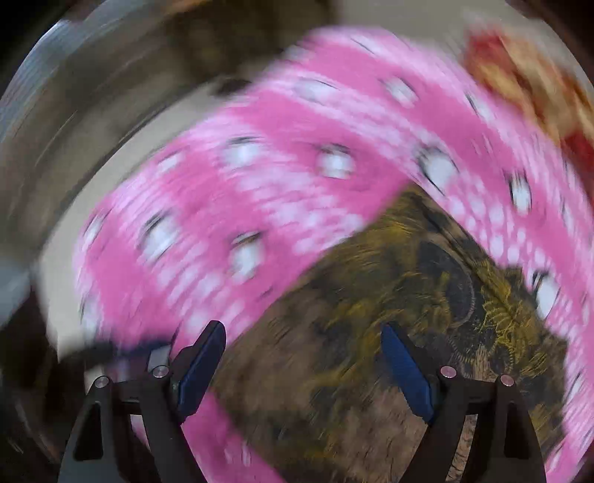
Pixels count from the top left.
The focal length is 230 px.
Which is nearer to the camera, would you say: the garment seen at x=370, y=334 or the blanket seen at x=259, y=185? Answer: garment
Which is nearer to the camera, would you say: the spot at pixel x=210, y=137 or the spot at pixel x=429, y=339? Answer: spot at pixel x=429, y=339
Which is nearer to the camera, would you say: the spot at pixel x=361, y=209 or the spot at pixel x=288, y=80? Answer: spot at pixel x=361, y=209
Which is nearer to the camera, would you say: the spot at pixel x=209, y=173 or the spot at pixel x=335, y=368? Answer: spot at pixel x=335, y=368
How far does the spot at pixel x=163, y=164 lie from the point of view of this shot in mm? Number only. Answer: 246
